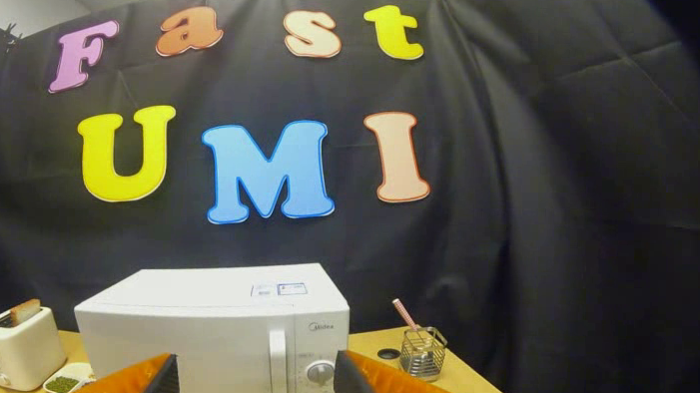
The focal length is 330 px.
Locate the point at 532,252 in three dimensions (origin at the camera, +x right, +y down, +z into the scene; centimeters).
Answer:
(49.3, 14.6, 75.3)

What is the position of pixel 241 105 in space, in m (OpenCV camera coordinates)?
(-0.284, -0.296, 0.837)

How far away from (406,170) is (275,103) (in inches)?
16.53

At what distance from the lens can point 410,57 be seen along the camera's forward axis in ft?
3.22

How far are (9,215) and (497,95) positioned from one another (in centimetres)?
156.9

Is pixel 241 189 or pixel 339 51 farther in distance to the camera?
pixel 339 51

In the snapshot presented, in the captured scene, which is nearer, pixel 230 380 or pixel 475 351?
pixel 230 380

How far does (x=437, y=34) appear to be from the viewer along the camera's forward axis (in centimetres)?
97.8

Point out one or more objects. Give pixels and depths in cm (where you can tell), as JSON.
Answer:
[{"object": "wire cup", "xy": [422, 351]}, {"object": "round knob", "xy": [320, 372], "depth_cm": 37.8}, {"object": "vertical handle", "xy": [278, 371], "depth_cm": 35.7}, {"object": "cream toaster", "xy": [18, 344], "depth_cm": 29.2}, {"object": "white microwave", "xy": [216, 343], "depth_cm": 34.4}]

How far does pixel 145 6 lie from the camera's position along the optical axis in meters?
0.81

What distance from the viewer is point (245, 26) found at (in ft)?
2.86

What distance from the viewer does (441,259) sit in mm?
903

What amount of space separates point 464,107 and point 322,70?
0.44 m

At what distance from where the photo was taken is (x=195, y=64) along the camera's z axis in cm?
82.4

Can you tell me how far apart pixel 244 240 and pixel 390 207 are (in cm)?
40.5

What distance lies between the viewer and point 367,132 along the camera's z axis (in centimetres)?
90.7

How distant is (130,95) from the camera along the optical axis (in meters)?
0.77

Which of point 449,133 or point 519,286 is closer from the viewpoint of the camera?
point 519,286
